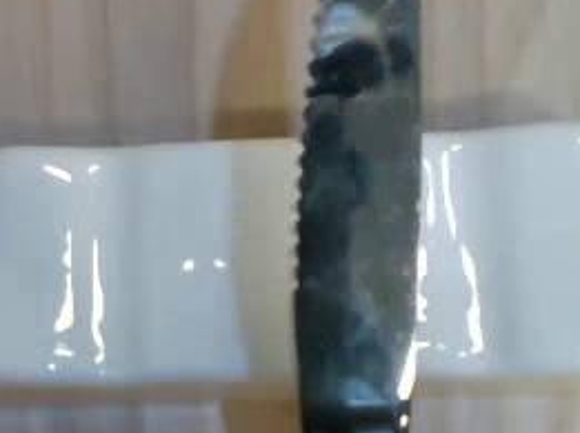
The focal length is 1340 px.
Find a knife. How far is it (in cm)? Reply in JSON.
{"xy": [361, 167], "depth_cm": 17.2}
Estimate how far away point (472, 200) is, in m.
0.222
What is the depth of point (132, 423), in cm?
24.0
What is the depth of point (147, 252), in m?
0.226
